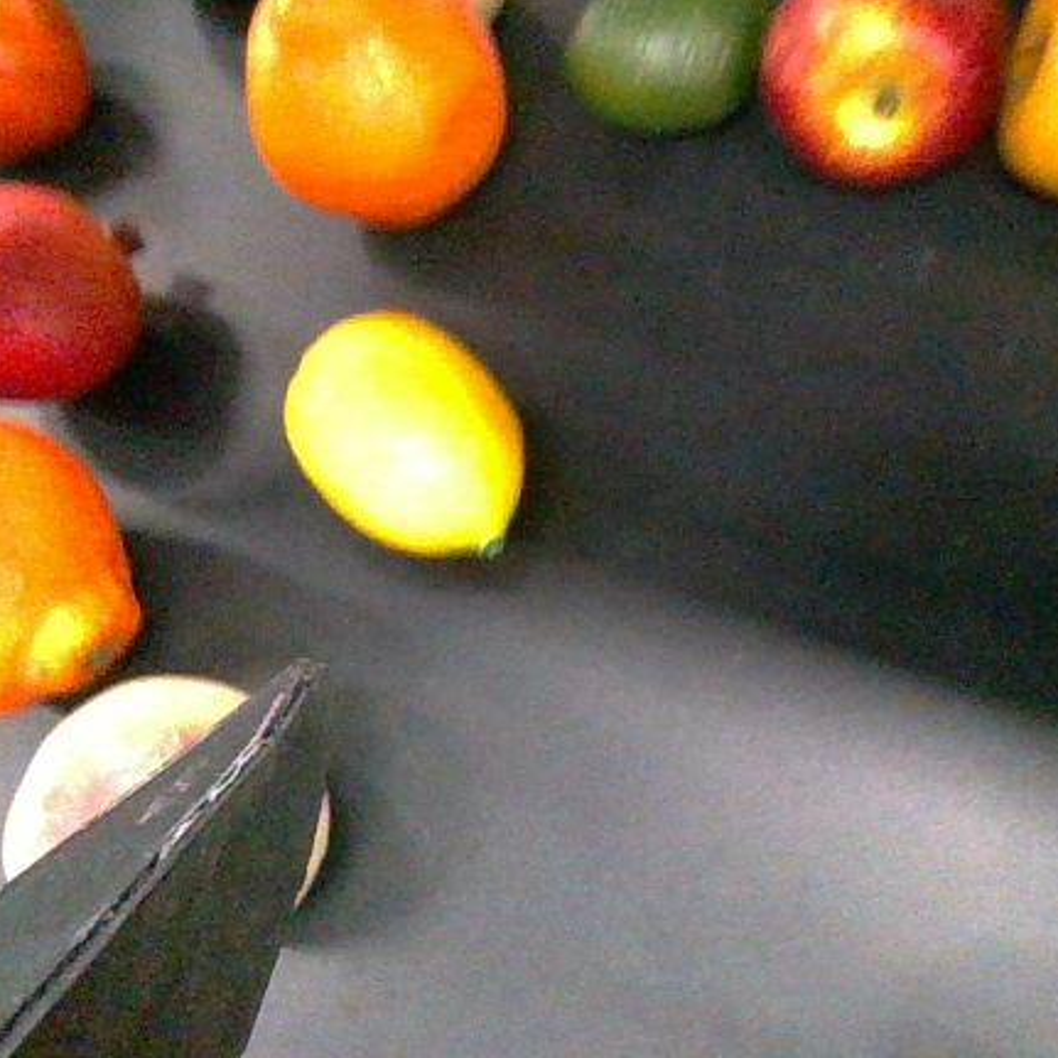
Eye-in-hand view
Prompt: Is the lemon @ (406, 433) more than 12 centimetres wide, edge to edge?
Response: no

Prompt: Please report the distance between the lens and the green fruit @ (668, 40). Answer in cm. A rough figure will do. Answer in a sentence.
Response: The camera is separated from the green fruit @ (668, 40) by 35 centimetres.

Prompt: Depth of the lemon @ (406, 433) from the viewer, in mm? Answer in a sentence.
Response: The z-distance from the camera to the lemon @ (406, 433) is 286 millimetres.

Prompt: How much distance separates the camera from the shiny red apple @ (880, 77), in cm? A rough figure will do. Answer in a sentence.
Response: The distance between the lens and the shiny red apple @ (880, 77) is 31 centimetres.

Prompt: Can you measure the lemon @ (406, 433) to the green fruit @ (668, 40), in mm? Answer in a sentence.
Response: The Euclidean distance from the lemon @ (406, 433) to the green fruit @ (668, 40) measures 178 millimetres.

